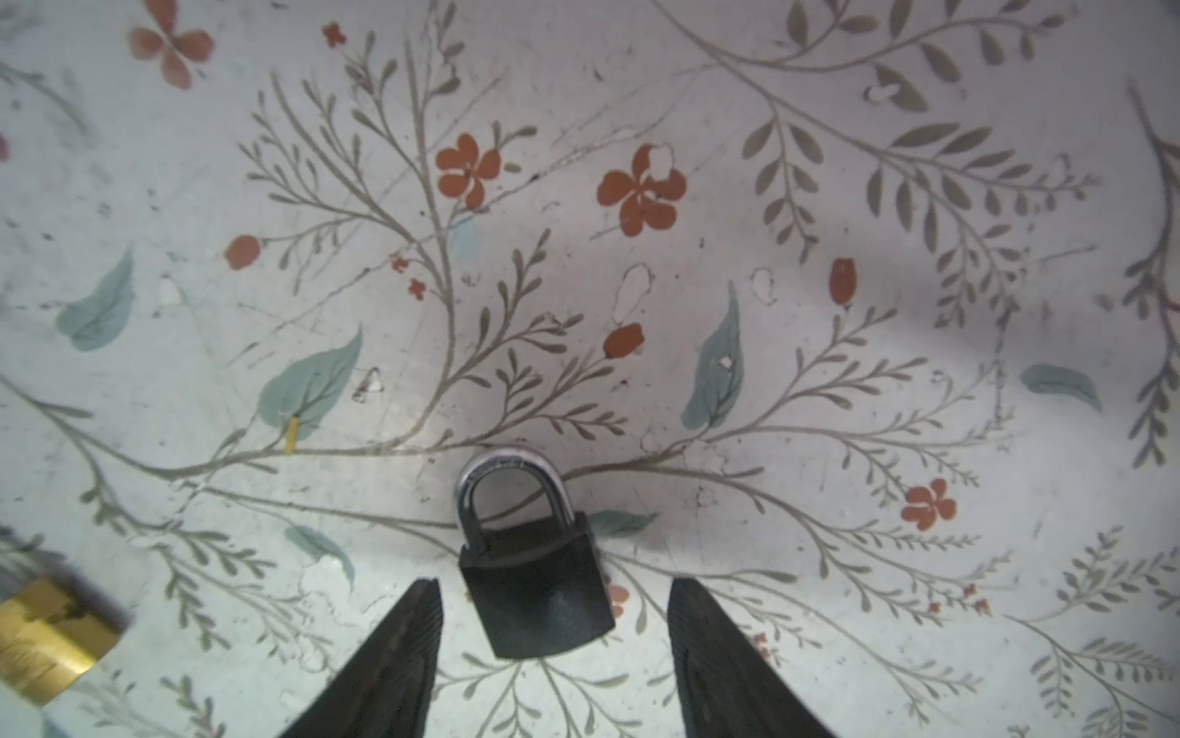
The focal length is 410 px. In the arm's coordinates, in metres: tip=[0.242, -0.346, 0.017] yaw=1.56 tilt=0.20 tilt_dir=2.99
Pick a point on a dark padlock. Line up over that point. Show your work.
Dark padlock: at (555, 621)
Going straight down, the gripper lands at: (551, 592)
Gap right in the picture ≈ 0.001 m
Gap up in the picture ≈ -0.009 m
Picture right, in the arm's axes = (cos(yaw), sin(yaw)) = (cos(1.56), sin(1.56)) = (0.011, 1.000)
Picture up, in the arm's axes = (-sin(yaw), cos(yaw)) = (-1.000, 0.011)
Move = gap right · picture right + gap up · picture up = 0.001 · (0.011, 1.000) + (-0.009) · (-1.000, 0.011) = (0.009, 0.001) m
Target = tip + move = (0.242, -0.346) + (0.009, 0.001) = (0.251, -0.345) m
Length of the move = √(0.009² + 0.001²) = 0.009 m
Lined up before the move (within 0.02 m)? 0.009 < 0.02, so yes
